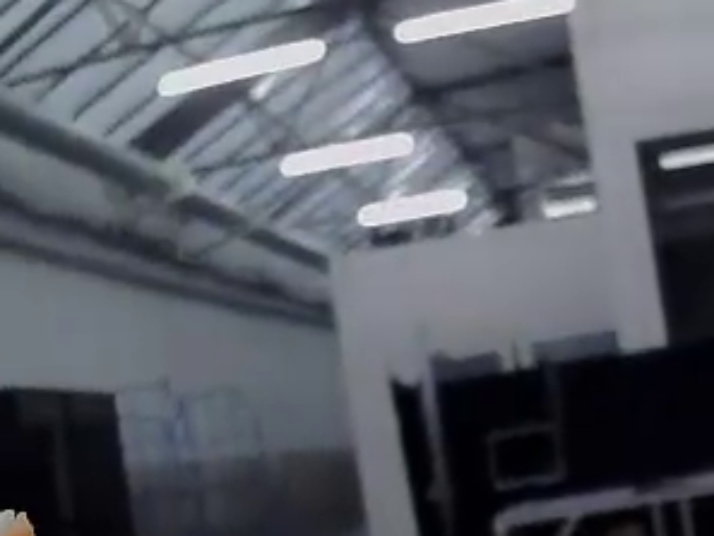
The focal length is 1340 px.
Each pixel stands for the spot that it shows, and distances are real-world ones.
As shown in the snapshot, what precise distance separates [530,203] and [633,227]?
295.9 centimetres

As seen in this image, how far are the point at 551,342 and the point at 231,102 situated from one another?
3.67m

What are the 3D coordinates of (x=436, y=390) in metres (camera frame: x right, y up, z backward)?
(0.471, -0.728, -7.888)

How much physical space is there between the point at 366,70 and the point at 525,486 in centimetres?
526.1

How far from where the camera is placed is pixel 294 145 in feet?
40.51

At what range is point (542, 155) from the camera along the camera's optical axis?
11.80 m

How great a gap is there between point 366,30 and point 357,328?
255.7 cm

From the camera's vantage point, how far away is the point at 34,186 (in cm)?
1020.3

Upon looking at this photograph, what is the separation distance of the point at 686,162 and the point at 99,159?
15.355 ft

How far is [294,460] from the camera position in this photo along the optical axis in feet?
40.14

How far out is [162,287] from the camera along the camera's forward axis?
12.68 meters

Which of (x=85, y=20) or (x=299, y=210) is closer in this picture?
(x=85, y=20)

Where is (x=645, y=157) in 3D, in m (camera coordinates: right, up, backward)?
(1.959, 0.764, -8.915)

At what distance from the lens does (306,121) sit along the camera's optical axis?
12243mm

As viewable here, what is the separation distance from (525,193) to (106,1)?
4250mm

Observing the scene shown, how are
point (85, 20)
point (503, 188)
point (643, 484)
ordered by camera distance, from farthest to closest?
1. point (503, 188)
2. point (85, 20)
3. point (643, 484)

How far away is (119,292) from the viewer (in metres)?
11.90

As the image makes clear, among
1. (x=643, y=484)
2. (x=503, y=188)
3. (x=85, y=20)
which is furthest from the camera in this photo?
(x=503, y=188)

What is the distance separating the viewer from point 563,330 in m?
10.63

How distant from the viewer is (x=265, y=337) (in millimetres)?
12713

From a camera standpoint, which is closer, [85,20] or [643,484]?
[643,484]

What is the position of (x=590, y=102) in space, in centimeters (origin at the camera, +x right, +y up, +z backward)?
(160.0, 115.7, -907.0)
